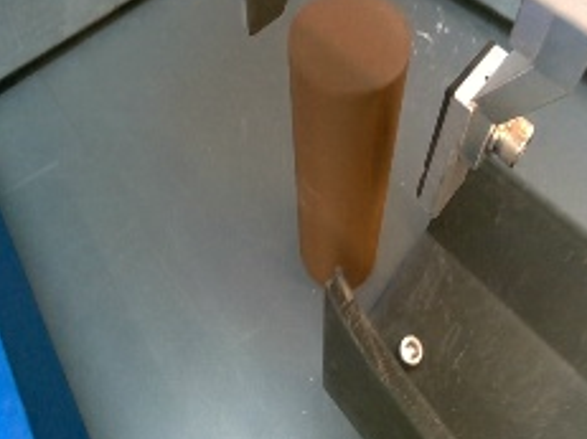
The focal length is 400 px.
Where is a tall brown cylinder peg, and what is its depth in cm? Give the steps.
Position in the image: (349, 49)
Edge pixels: (296, 138), (395, 138)
Span in the image = 395 - 296 = 99 px
True span: about 3.4 cm
Depth = focal length * true span / span in the image = 400 * 3.4 / 99 = 13.7 cm
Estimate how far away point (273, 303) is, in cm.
19.2
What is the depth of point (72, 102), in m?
0.258
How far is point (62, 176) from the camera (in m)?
0.230
